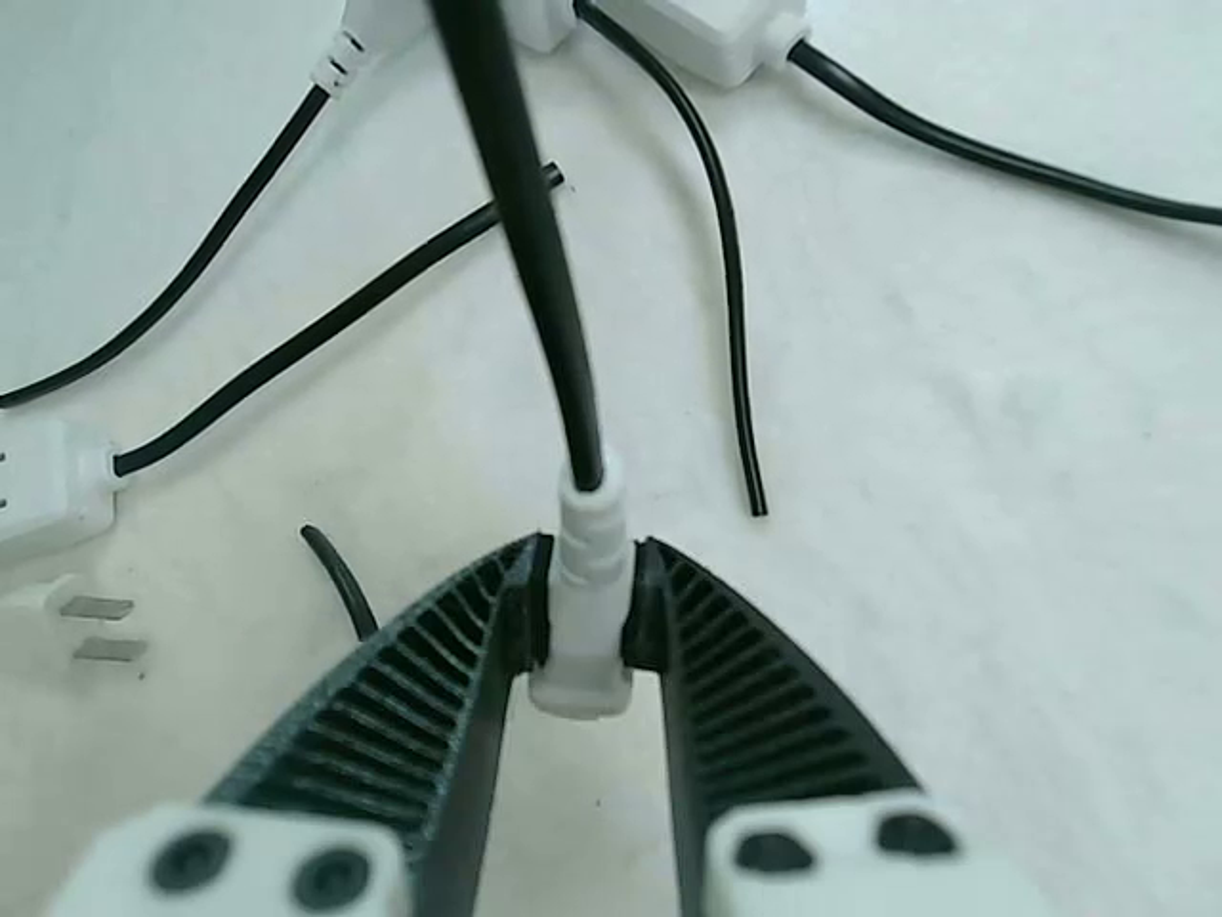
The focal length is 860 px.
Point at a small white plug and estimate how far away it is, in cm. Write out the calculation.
Pixel: (583, 682)
Endpoints: (549, 587), (631, 589)
Apparent size = √((631 - 549)² + (589 - 587)²) = 82 px
Actual size ≈ 1.2 cm
Distance from the camera = focal length × actual size / apparent size = 860 × 1.2 / 82 = 12.6 cm
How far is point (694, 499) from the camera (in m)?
0.185
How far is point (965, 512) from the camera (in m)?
0.170
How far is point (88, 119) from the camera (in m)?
0.258
